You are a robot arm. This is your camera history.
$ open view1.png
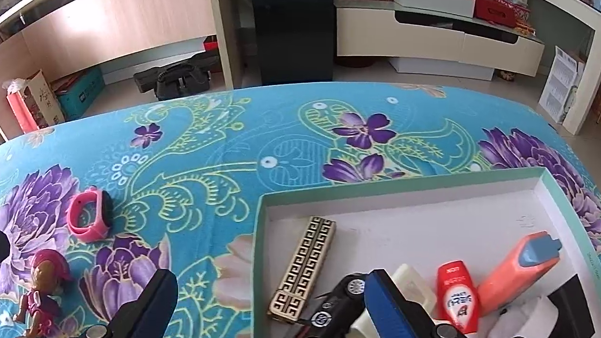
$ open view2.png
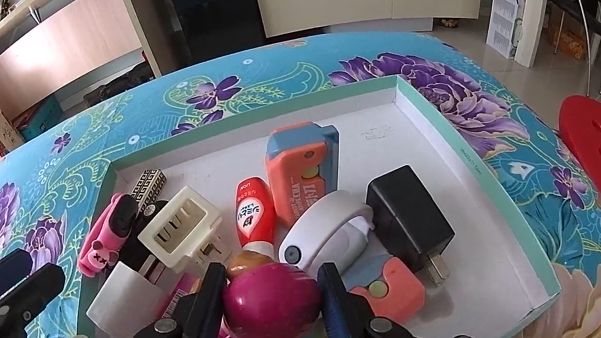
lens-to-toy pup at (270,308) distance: 9.4 cm.
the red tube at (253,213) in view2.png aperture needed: 2.7 cm.
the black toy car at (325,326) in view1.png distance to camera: 14.3 cm.
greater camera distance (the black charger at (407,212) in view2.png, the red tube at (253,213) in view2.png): The red tube.
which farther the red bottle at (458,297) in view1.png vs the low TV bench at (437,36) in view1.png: The low TV bench.
